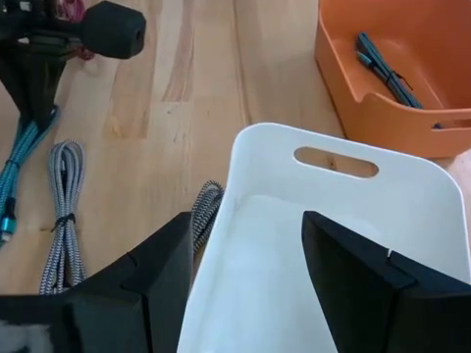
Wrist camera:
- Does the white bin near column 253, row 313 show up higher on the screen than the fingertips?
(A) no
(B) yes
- (A)
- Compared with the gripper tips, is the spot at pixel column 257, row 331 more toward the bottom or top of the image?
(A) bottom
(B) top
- (A)
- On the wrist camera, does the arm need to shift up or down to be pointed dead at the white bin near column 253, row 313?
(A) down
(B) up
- (A)
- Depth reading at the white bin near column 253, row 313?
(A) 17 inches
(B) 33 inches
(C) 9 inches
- (C)
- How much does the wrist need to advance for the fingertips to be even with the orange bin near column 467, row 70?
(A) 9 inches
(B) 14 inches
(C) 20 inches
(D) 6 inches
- (A)
